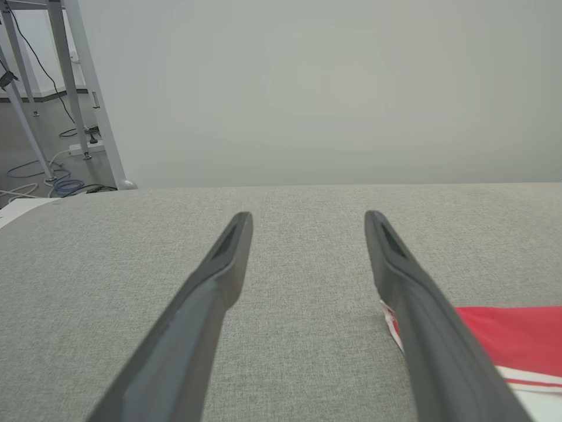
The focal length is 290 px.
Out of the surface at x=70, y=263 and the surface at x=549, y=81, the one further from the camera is the surface at x=549, y=81.
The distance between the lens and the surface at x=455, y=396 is 0.05 m.
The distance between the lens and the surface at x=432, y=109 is 0.60 m.
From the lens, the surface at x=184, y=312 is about 0.07 m away.
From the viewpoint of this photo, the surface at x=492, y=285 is 0.27 m away.
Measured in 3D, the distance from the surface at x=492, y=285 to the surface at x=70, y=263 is 0.43 m.
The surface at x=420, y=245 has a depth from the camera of 0.32 m.
